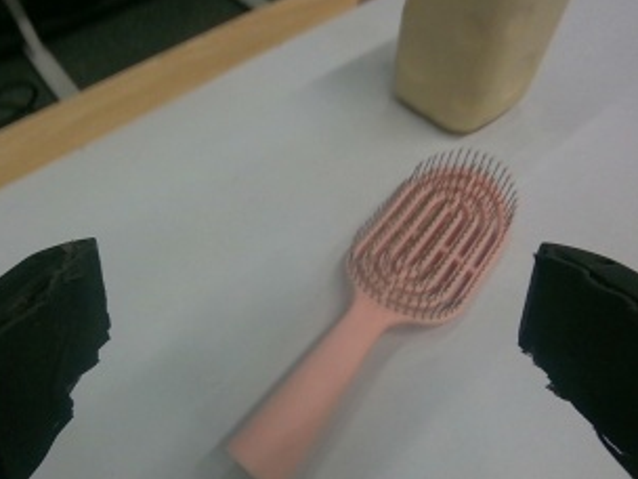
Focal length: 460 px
Question: Report the depth value at point (475, 452). Answer in millimeters. A rough figure will do. Leave out the unit.
Answer: 224

Question: Which sits further from the lens, point (311, 347) or point (278, 410)?
Answer: point (311, 347)

Question: As seen in the photo, which lies farther from the camera: point (609, 95) or point (261, 236)?
Answer: point (609, 95)

Question: Which is farther out, point (110, 49) or point (628, 28)?
Answer: point (110, 49)

Question: If you measured straight from point (475, 452) to point (628, 28) with a ruler, what would you get in millimeters? A rough figure will do. Leave out the unit.
Answer: 407

